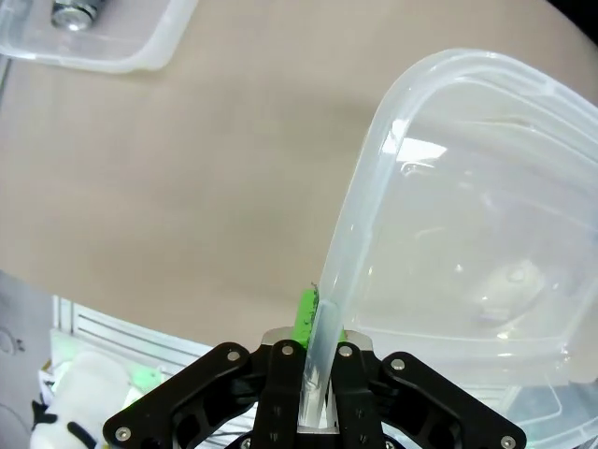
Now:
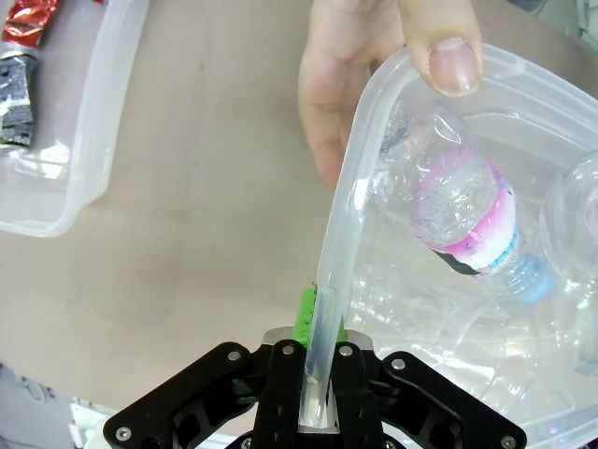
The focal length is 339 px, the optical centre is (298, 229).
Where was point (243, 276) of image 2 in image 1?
[285, 162]
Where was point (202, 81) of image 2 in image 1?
out of view
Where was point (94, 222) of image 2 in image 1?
[144, 96]
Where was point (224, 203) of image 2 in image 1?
[280, 91]
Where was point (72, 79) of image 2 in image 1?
out of view
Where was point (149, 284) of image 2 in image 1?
[187, 162]
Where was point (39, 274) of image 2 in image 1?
[66, 150]
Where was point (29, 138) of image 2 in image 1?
[96, 12]
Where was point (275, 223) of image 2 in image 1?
[323, 115]
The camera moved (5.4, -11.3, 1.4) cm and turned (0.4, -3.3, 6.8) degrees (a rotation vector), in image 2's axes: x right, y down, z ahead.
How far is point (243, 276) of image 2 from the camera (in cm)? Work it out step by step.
Same point in image 1: (285, 162)
Lens distortion: small
Without the rotation = (285, 162) rotated by (-0.4, 3.3, -6.8) degrees = (297, 165)
Disparity in y = 165 - 276 = -111 px
Pixels from centre = 165 - 229 = -64 px
Depth = (focal length · move down - pixels from centre · move ahead) / disparity = (339 · (-11.3) - (-64) · 1.4) / (-111) = (-3830.7 - (-89.6)) / (-111) = -3741.1 / (-111) = 33.7 cm
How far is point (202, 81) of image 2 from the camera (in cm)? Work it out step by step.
Same point in image 1: out of view, so can't triangulate
Depth by eye ≈ 29.0 cm
